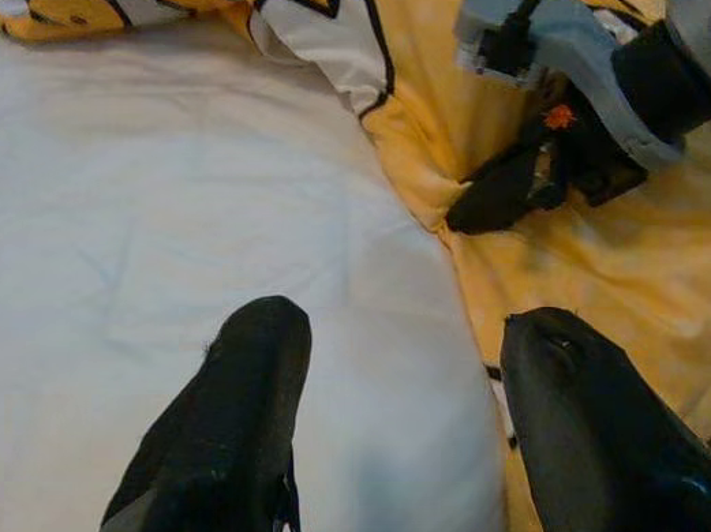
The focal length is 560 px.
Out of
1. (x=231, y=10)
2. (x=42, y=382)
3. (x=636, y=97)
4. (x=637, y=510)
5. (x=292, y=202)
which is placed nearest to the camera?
(x=637, y=510)

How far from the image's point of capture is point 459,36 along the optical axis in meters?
0.229

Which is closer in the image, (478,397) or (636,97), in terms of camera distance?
(636,97)

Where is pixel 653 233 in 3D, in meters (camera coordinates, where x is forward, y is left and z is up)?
(0.309, -0.166, 0.018)

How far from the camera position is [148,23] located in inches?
16.55

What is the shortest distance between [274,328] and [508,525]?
236 millimetres

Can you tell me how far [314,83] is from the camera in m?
0.385

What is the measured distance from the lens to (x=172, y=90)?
0.390m

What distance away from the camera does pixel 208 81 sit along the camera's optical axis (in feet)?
1.292

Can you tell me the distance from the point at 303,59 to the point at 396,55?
0.086 m

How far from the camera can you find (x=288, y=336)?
0.088 meters

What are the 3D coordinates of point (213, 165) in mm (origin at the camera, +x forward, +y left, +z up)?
(347, 88, 62)

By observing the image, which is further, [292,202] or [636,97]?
[292,202]

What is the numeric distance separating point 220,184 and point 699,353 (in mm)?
286

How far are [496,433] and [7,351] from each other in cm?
25.1

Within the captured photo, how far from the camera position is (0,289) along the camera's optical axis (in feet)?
0.998

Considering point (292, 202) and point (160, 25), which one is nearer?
point (292, 202)

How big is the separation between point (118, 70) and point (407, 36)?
8.63 inches

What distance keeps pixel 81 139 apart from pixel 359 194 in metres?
0.192

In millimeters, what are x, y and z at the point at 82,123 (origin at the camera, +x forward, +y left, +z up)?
(377, 184, 96)

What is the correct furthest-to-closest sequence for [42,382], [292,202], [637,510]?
[292,202]
[42,382]
[637,510]

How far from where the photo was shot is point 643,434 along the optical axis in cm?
6.4

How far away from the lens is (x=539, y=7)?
224 mm
